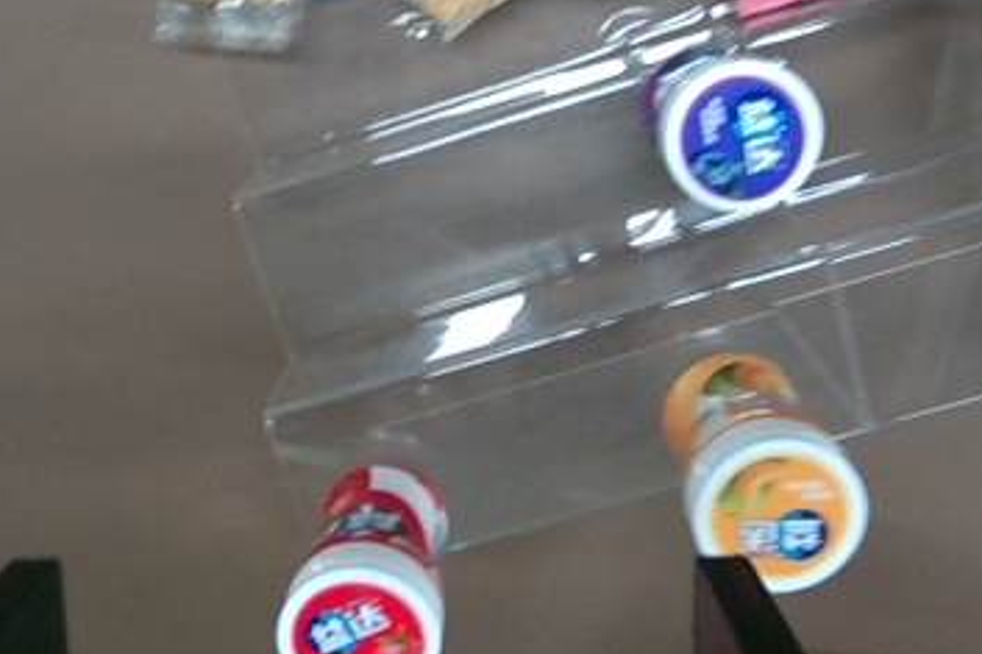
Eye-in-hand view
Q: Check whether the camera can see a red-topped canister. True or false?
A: True
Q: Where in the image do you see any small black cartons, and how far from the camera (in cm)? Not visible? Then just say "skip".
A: skip
